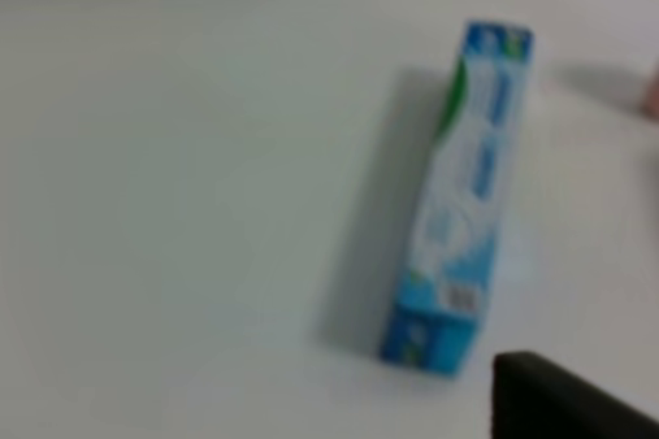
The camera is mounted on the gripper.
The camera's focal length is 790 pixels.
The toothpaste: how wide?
4.1 centimeters.
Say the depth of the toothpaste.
40.3 centimeters.
